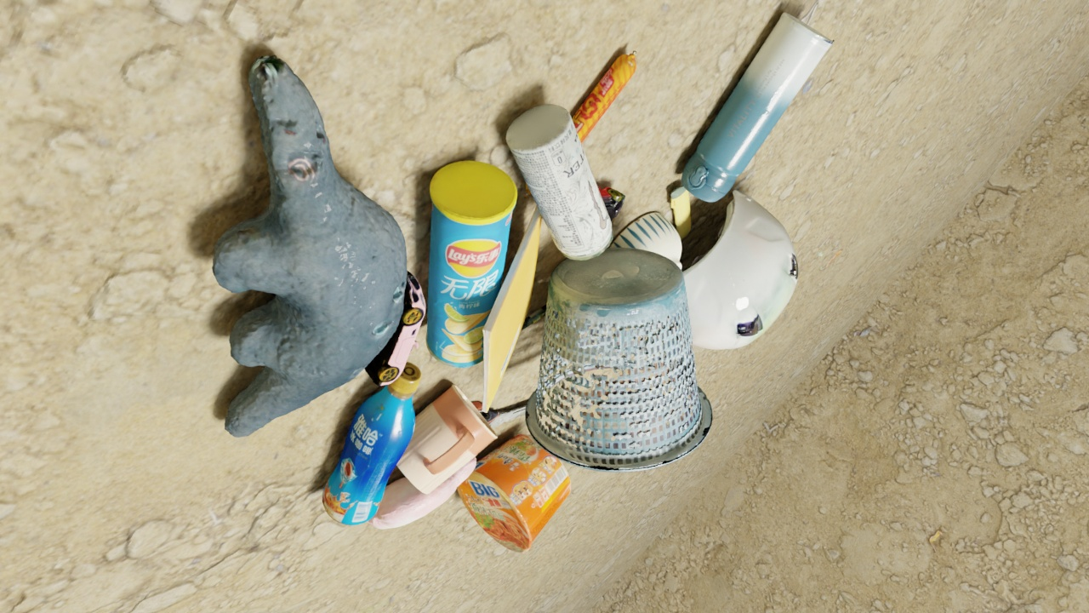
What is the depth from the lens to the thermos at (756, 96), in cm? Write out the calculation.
Opposite edges: (809, 26), (694, 196)
Physical size parallel to the image plane ≈ 23.5 cm
Size in pixels = sqrt((809 - 694)^2 + (196 - 26)^2) = 205 px
Focal length ≈ 780 px
Distance from the camera = focal length * physical size / size in pixels = 780 * 23.5 / 205 = 89.4 cm
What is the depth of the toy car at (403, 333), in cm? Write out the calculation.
Opposite edges: (421, 286), (377, 384)
Physical size parallel to the image plane ≈ 9.8 cm
Size in pixels = sqrt((421 - 377)^2 + (384 - 286)^2) = 107 px
Distance from the camera = focal length * physical size / size in pixels = 780 * 9.8 / 107 = 71.4 cm
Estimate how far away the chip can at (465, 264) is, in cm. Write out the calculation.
Opposite edges: (473, 161), (467, 367)
Physical size parallel to the image plane ≈ 18.9 cm
Size in pixels = sqrt((473 - 467)^2 + (367 - 161)^2) = 206 px
Distance from the camera = focal length * physical size / size in pixels = 780 * 18.9 / 206 = 71.6 cm
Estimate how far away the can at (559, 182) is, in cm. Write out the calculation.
Opposite edges: (530, 109), (588, 259)
Physical size parallel to the image plane ≈ 14.4 cm
Size in pixels = sqrt((588 - 530)^2 + (259 - 109)^2) = 161 px
Distance from the camera = focal length * physical size / size in pixels = 780 * 14.4 / 161 = 69.8 cm
